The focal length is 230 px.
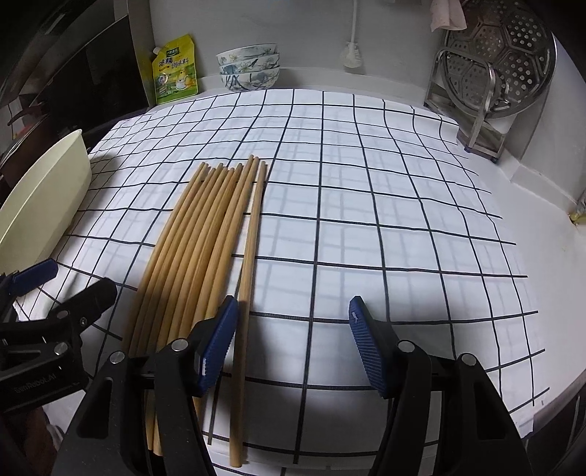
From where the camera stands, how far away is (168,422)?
0.127 feet

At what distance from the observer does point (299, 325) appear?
12.2 cm

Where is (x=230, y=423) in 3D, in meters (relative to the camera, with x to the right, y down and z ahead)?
(-0.033, 0.089, 0.087)

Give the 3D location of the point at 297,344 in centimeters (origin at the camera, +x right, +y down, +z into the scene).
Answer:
(0.2, 5.2, 11.5)

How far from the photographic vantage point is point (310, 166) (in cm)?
20.6

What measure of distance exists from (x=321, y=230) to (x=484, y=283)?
5.55 inches

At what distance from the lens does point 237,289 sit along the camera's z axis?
0.442 ft

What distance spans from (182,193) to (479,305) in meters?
0.261

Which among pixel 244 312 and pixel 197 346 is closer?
pixel 197 346

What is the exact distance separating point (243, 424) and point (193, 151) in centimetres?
26.9

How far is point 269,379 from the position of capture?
0.104m

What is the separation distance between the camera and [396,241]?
15.4cm

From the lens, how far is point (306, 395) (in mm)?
98

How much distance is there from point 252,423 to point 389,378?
0.075 m

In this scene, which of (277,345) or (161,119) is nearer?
(277,345)

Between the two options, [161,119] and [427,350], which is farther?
[161,119]

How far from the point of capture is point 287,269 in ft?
0.468

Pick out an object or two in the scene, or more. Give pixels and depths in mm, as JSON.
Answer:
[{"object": "chopsticks", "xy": [205, 234], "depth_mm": 154}, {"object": "white grid-checked cloth", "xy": [366, 219], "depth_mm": 167}]
